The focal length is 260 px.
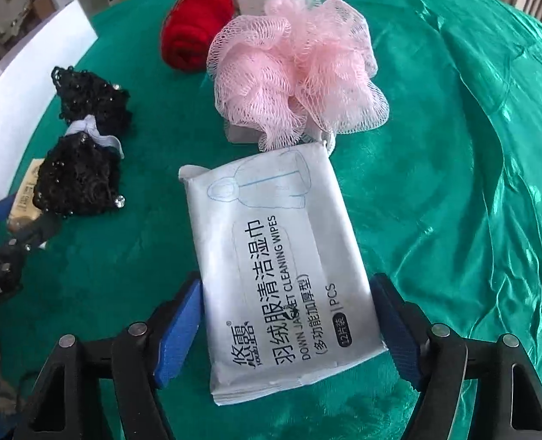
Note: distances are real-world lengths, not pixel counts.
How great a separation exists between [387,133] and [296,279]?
0.354ft

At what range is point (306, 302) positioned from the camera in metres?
0.095

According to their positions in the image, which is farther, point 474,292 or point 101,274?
point 101,274

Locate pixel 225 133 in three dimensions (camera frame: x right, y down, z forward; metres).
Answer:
(-0.027, -0.051, 0.150)

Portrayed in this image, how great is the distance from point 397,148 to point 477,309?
0.337 feet

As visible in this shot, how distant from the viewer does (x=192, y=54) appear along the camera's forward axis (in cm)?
16.9

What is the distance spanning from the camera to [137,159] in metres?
0.169

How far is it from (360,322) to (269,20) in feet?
0.487

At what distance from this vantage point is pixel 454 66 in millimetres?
161

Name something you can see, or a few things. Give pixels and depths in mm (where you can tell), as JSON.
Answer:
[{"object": "wipes pack", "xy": [278, 265], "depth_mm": 101}, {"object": "pink mesh pouf", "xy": [297, 68]}, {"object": "green cloth", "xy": [482, 201], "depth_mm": 118}]

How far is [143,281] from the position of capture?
0.134m

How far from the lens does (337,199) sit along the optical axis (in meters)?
0.108

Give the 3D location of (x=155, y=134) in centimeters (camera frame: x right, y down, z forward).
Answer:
(-8.6, -6.1, 17.5)

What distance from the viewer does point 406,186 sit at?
131 millimetres

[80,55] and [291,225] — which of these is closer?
[291,225]

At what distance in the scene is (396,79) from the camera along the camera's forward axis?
0.531 feet

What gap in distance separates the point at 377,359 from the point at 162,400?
11.1 centimetres
